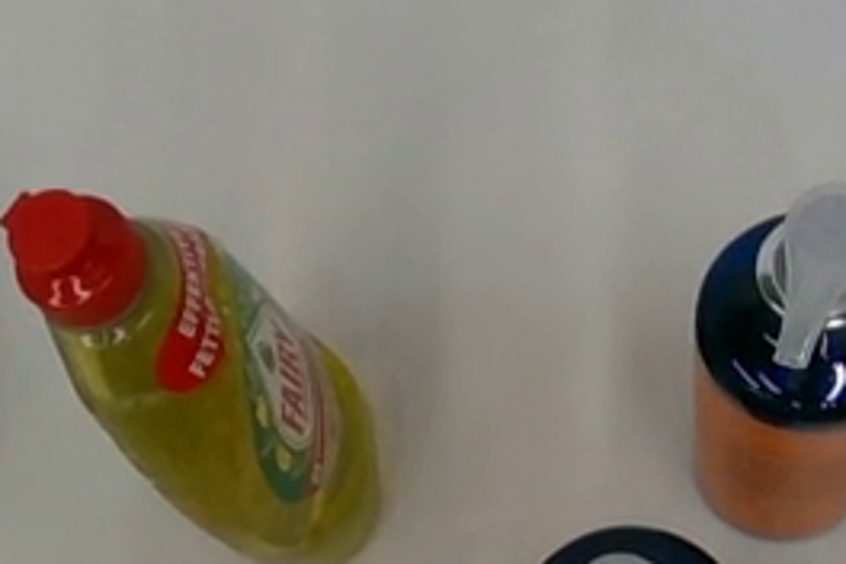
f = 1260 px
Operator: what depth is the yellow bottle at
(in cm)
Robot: ~33.4 cm
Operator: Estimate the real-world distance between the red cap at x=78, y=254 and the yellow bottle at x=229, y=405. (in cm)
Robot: ~6.8 cm
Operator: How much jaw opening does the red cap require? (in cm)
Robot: ~2.9 cm
